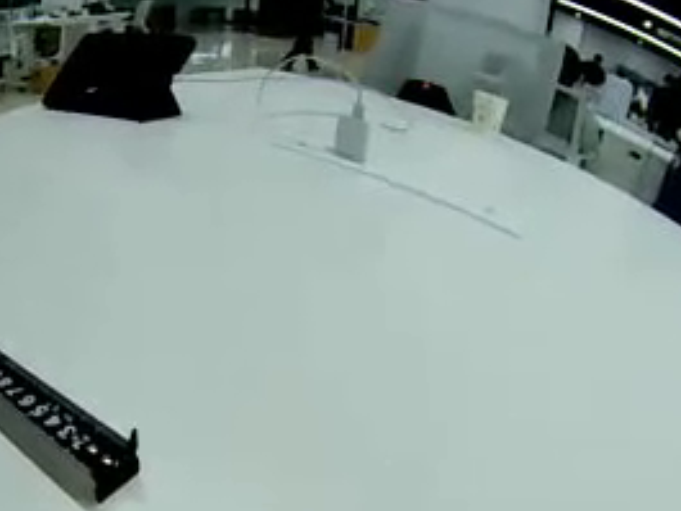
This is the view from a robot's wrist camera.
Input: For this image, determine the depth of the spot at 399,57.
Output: Estimated at 1.286 m.
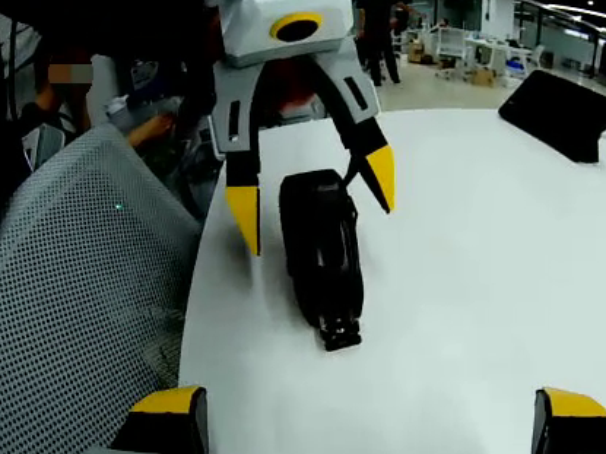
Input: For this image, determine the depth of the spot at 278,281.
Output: Estimated at 0.247 m.
